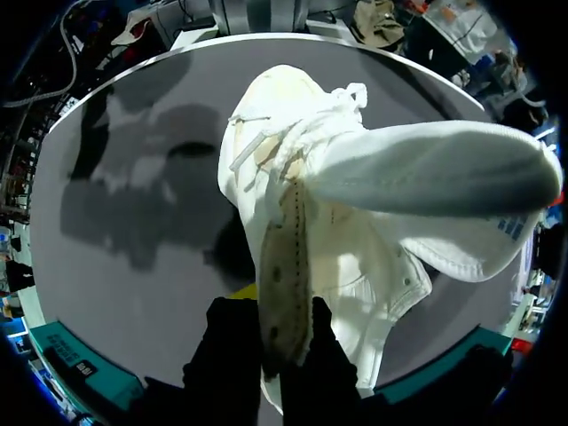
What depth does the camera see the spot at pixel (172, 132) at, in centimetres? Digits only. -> 20.5
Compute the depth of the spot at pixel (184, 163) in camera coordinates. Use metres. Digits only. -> 0.201
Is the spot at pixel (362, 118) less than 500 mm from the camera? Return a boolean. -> True
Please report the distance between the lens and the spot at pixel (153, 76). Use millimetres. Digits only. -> 220
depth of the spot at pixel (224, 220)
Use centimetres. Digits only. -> 19.5
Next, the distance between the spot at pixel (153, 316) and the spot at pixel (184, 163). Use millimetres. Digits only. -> 204
